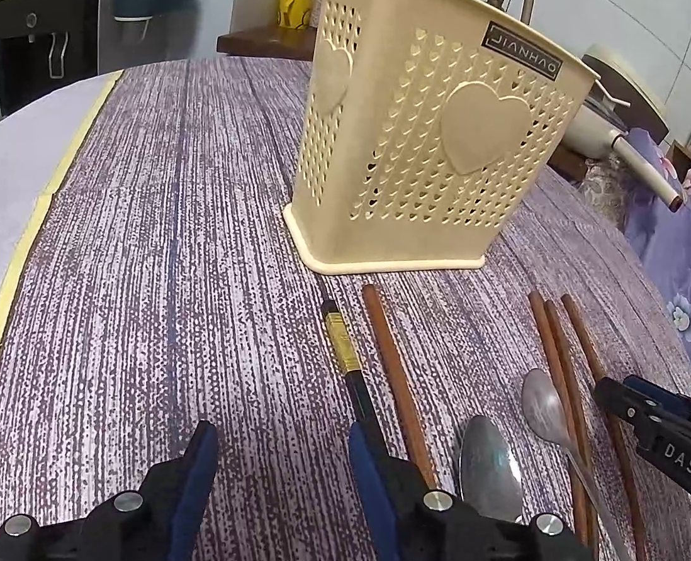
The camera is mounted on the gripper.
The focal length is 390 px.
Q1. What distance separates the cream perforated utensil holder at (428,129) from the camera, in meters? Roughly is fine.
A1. 0.16 meters.

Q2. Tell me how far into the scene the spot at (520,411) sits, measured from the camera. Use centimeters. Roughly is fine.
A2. Around 18 centimeters.

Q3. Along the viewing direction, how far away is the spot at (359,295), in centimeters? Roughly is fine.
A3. Its depth is about 20 centimeters.

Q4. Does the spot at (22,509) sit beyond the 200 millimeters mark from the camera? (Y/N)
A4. N

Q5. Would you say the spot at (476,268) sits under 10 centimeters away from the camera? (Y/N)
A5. N

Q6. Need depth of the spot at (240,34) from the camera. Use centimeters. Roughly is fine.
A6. About 69 centimeters.

